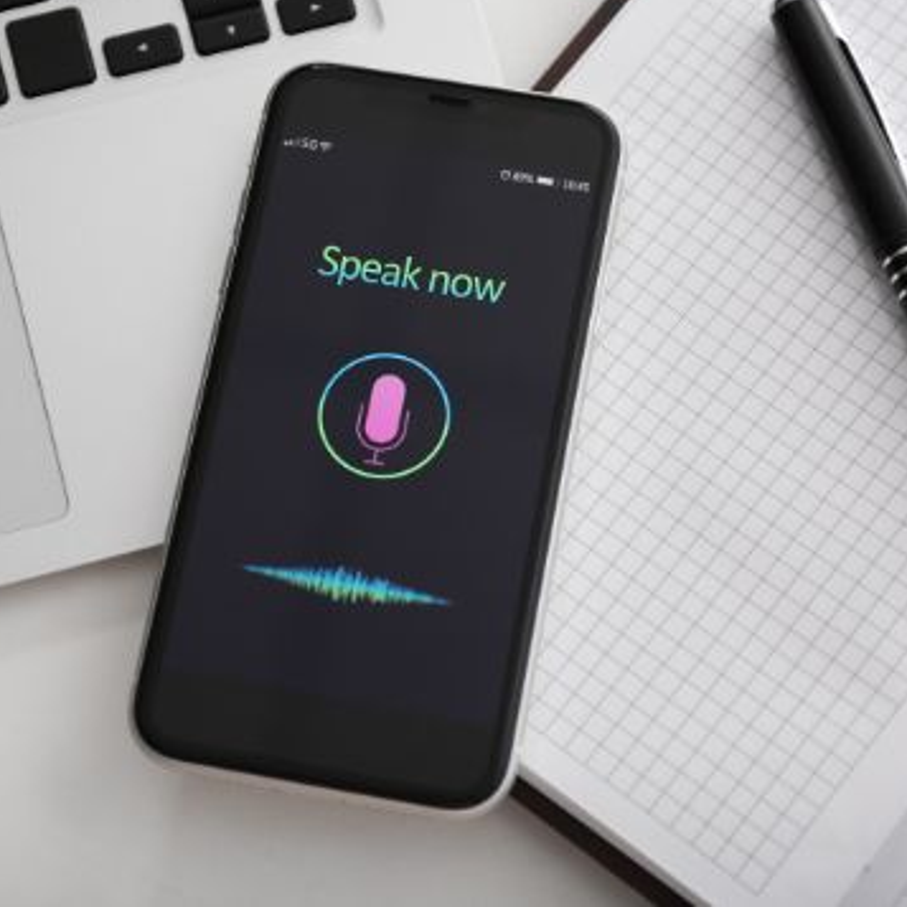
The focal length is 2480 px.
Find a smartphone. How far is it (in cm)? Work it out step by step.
Position in the image: (382, 438)
Endpoints: (306, 783), (453, 87)
Apparent size = √((453 − 306)² + (783 − 87)²) = 711 px
Actual size ≈ 14.0 cm
Distance from the camera = focal length × actual size / apparent size = 2480 × 14.0 / 711 = 48.8 cm
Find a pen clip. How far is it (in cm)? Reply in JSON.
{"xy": [875, 107], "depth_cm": 51.3}
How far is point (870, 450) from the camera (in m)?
0.497
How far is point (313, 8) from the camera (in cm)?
50.4
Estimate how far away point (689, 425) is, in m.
0.501
